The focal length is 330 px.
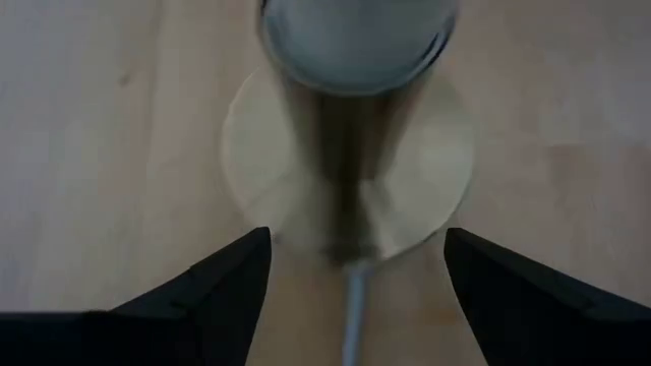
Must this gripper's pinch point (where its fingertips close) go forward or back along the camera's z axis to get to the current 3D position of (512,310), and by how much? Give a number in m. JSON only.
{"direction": "back", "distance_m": 0.036}

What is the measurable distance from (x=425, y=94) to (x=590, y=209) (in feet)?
0.26

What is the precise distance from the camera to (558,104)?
0.14 meters

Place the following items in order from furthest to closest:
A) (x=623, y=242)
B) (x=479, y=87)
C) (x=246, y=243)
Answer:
(x=479, y=87)
(x=623, y=242)
(x=246, y=243)

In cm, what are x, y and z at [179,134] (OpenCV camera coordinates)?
(-6.6, -2.3, 14.6)

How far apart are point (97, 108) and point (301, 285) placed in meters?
0.12

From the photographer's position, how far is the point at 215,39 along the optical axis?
0.16 metres

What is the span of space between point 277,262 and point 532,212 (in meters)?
0.10

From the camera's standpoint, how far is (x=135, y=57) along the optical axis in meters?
0.16

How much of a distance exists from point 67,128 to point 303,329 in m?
0.14

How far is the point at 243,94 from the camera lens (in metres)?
0.15

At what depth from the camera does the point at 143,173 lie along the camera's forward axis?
0.14 metres

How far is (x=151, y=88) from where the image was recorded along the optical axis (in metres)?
0.15

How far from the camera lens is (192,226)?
0.13 meters

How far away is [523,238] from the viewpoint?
12.7 cm

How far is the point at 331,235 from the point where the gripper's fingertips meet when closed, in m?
0.02

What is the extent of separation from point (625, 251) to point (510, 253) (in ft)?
0.25

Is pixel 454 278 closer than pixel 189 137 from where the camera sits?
Yes

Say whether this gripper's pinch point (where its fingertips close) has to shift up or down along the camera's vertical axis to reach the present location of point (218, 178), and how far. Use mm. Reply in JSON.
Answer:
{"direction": "up", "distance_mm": 22}

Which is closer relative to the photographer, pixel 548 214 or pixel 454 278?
pixel 454 278

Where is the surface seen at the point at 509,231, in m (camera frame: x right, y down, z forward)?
(0.071, 0.018, 0.128)

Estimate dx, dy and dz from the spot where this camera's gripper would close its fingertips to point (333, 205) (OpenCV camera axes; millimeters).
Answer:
(-8, -11, 23)

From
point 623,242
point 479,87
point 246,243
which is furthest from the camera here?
point 479,87

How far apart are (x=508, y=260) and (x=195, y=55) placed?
0.16m

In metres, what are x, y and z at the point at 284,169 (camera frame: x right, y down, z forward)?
(-0.018, -0.007, 0.138)

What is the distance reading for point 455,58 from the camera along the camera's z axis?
6.05 inches
